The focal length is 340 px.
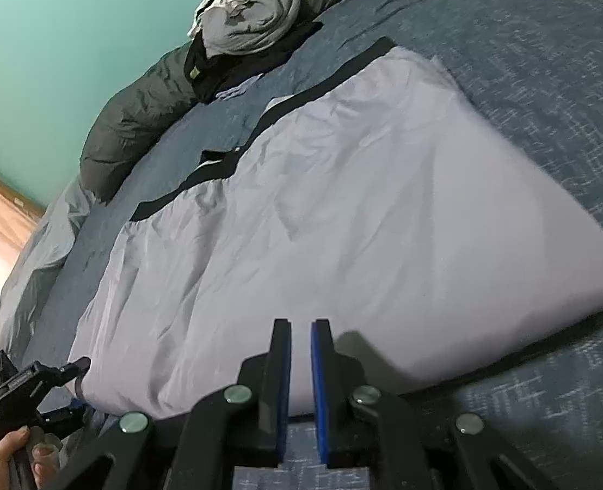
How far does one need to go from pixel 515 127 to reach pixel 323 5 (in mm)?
732

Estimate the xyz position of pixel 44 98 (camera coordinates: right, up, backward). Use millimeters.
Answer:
(-1243, 706, -1131)

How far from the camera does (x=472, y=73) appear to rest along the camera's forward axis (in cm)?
23.2

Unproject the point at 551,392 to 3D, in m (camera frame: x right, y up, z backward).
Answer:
(0.097, -0.058, -0.093)

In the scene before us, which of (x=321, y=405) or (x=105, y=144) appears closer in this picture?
(x=321, y=405)

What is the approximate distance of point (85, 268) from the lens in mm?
734

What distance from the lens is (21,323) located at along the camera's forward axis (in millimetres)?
812

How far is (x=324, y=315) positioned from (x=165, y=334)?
0.164m

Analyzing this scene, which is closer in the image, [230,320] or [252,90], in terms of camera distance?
[230,320]

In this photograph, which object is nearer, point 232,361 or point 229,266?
point 232,361

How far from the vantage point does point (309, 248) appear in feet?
0.580

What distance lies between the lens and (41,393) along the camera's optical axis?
279 millimetres

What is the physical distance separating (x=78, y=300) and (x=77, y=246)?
20.21 inches

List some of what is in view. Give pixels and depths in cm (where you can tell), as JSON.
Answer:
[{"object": "blue-grey bed", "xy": [598, 99]}, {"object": "pale lilac garment", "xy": [354, 219], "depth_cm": 17.0}]

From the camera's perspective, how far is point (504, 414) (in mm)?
102

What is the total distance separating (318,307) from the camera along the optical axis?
15.2 cm

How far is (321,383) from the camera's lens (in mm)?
86

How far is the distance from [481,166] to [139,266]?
0.374 m
